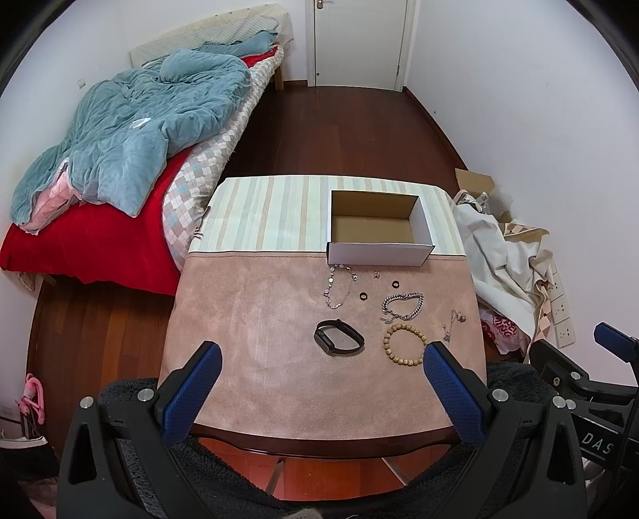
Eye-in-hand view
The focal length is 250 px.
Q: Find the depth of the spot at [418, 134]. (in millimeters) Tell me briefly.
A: Close to 1481 mm.
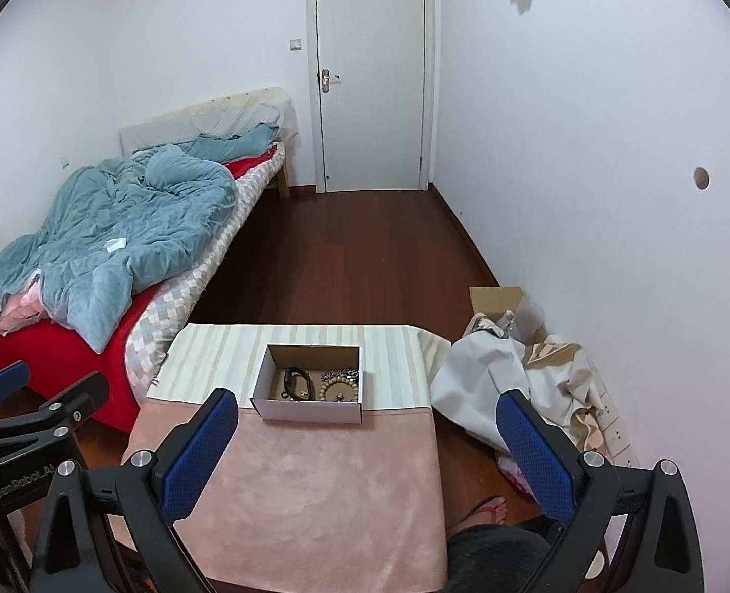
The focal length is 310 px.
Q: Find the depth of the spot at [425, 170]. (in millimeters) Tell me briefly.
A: Close to 2446 mm.
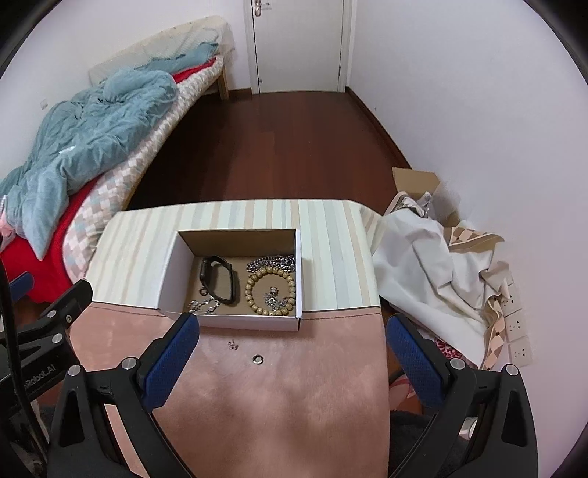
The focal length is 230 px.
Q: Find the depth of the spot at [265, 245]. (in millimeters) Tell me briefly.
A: Close to 328 mm.
